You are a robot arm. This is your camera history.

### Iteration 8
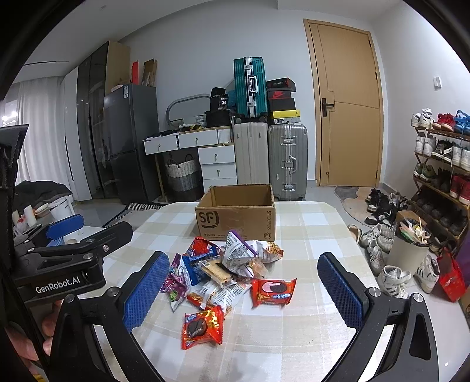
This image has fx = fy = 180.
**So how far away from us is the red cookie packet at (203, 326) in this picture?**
0.21m

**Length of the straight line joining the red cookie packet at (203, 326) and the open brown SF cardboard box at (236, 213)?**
0.27m

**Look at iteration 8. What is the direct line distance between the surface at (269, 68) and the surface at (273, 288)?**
2.14m


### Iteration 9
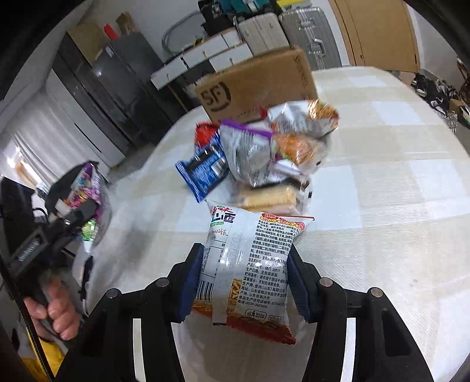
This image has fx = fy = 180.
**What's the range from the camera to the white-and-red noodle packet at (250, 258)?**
0.11m


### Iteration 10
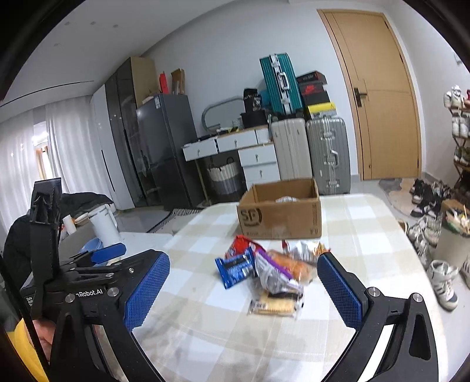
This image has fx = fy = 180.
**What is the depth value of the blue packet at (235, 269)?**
0.34m

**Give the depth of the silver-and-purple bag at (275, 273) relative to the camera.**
0.27m

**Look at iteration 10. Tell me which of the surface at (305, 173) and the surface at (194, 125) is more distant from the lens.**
the surface at (194, 125)

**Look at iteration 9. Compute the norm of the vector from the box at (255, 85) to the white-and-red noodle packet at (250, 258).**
0.25m

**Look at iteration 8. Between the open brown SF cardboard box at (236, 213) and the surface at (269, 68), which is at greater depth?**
the surface at (269, 68)

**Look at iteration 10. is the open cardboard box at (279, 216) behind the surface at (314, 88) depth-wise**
no

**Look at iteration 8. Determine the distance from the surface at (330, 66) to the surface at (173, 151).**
2.11m

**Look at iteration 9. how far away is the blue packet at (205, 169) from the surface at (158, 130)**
2.05m

